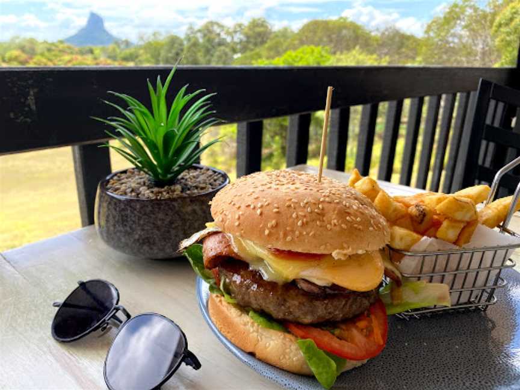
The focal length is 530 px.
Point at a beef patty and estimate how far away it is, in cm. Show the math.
Location: (292, 296)
Edge pixels: (220, 278), (366, 309)
Size in the image = sqrt((366 - 220)^2 + (309 - 278)^2) = 149 px
Physical size ≈ 9.6 cm
Depth = focal length * physical size / size in the image = 530 * 9.6 / 149 = 34.1 cm
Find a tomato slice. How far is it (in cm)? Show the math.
Location: (351, 335)
Edge pixels: (290, 331), (387, 331)
Size in the image = 387 - 290 = 97 px
Physical size ≈ 6.0 cm
Depth = focal length * physical size / size in the image = 530 * 6.0 / 97 = 32.8 cm
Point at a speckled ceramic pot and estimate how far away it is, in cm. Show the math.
Location: (150, 220)
Edge pixels: (96, 225), (210, 214)
Size in the image = sqrt((210 - 96)^2 + (225 - 214)^2) = 115 px
Physical size ≈ 9.4 cm
Depth = focal length * physical size / size in the image = 530 * 9.4 / 115 = 43.3 cm
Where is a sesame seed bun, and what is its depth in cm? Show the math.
Location: (299, 213)
Edge pixels: (212, 200), (388, 229)
Size in the image = sqrt((388 - 212)^2 + (229 - 200)^2) = 178 px
Physical size ≈ 11.6 cm
Depth = focal length * physical size / size in the image = 530 * 11.6 / 178 = 34.5 cm
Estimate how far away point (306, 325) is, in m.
0.341
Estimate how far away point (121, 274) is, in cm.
44.0
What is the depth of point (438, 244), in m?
0.374
